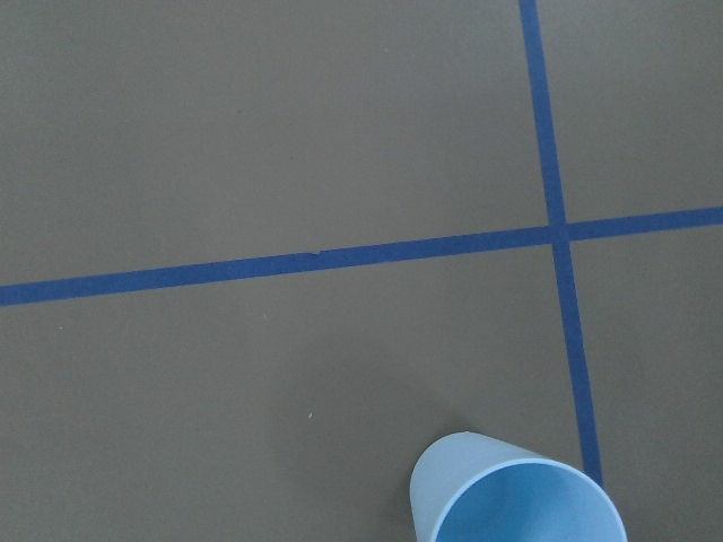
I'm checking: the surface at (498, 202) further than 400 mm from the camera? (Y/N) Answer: N
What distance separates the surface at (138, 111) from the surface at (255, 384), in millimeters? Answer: 147
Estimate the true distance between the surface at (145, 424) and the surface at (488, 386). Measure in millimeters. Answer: 168
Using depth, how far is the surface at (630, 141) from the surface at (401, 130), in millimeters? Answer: 128
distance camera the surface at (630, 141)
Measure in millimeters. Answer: 306
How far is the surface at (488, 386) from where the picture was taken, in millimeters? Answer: 284
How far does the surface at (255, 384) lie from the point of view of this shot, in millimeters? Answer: 270
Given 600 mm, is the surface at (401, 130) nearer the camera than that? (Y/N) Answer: Y
